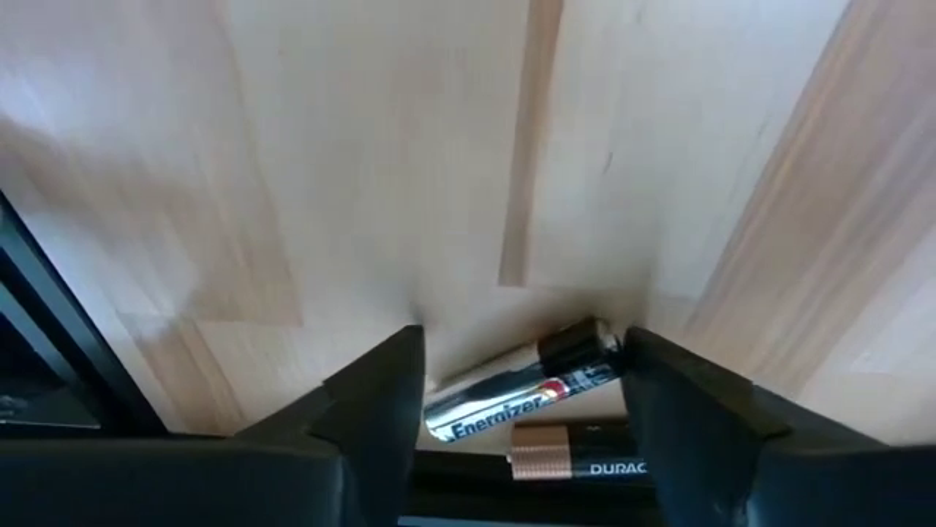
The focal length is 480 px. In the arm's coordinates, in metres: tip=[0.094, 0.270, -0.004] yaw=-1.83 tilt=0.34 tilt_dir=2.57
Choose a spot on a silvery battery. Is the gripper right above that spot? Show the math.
Silvery battery: at (557, 366)
Spot straight below the gripper: (519, 346)
Offset right in the picture ≈ 0.008 m
Offset up in the picture ≈ 0.001 m
Picture right, in the arm's axes = (cos(yaw), sin(yaw)) = (cos(-1.83), sin(-1.83)) = (-0.256, -0.967)
Picture up, in the arm's axes = (-sin(yaw), cos(yaw)) = (0.967, -0.256)
Move = offset right * picture right + offset up * picture up = 0.008 * (-0.256, -0.967) + 0.001 * (0.967, -0.256) = (-0.001, -0.008) m
New position = tip + move = (0.094, 0.270) + (-0.001, -0.008) = (0.093, 0.262) m
Distance to move = sqrt((-0.001)^2 + (-0.008)^2) = 0.008 m
Lined up (within 0.02 m)? 0.008 < 0.02, so yes
